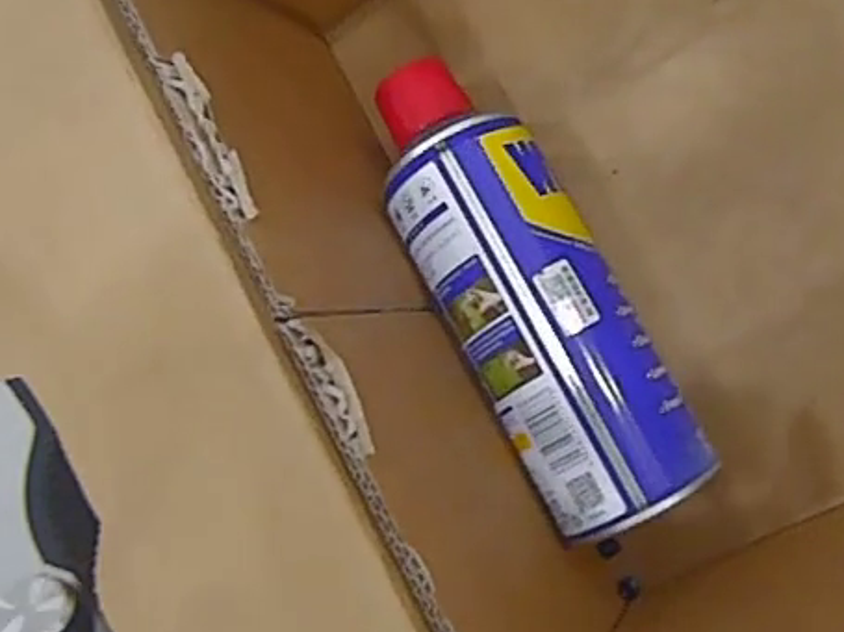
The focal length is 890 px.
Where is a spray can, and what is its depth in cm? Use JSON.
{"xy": [587, 404], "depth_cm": 31.0}
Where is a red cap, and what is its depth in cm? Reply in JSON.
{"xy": [414, 99], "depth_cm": 34.3}
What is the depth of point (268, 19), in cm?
35.3
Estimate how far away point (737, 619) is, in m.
0.275
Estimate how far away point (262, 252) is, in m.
0.257
